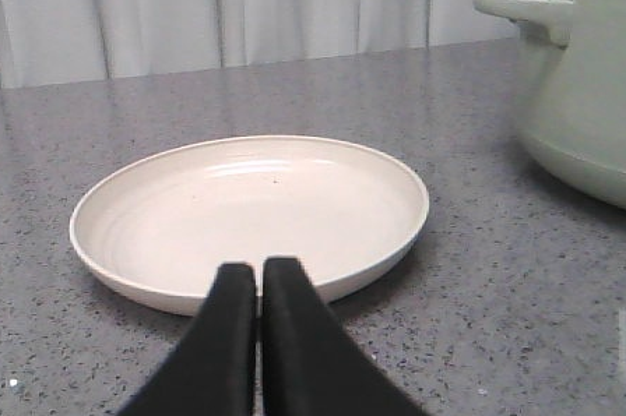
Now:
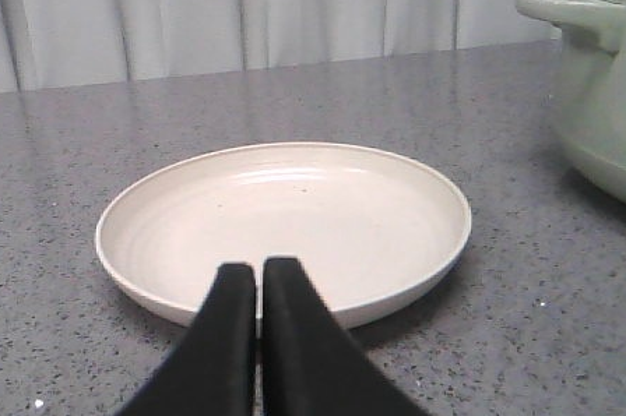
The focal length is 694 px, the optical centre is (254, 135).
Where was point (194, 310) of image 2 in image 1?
[163, 292]
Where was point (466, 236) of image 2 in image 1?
[422, 222]
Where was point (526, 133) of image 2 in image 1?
[489, 126]
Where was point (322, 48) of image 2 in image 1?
[297, 46]
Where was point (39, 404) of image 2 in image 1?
[14, 383]
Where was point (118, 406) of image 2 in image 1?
[89, 383]
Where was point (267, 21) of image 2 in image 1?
[244, 20]
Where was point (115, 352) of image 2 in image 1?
[88, 334]
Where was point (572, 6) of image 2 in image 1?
[524, 2]
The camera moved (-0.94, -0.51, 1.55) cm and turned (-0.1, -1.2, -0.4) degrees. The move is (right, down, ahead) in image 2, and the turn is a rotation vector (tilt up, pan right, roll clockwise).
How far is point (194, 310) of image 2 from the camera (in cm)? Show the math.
In image 1: (163, 292)
Lens distortion: small
With the camera's turn undone = (163, 292) rotated by (0.1, 1.2, 0.4) degrees = (177, 290)
Disparity in y = 290 - 310 = -20 px
Pixels from centre = 290 - 135 = 155 px
Depth = (focal length × move down - pixels from centre × move ahead) / disparity = (694 × (-0.51) - 155 × 1.55) / (-20) = (-353.94 - 240.25) / (-20) = -594.19 / (-20) = 29.7 cm
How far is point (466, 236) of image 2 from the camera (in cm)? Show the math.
In image 1: (422, 222)
Lens distortion: small
With the camera's turn undone = (422, 222) rotated by (0.1, 1.2, 0.4) degrees = (437, 222)
Disparity in x = 437 - 466 = -29 px
Pixels from centre = 437 - 254 = 183 px
Depth = (focal length × move right - pixels from centre × move ahead) / disparity = (694 × (-0.94) - 183 × 1.55) / (-29) = (-652.36 - 283.65) / (-29) = -936.01 / (-29) = 32.3 cm
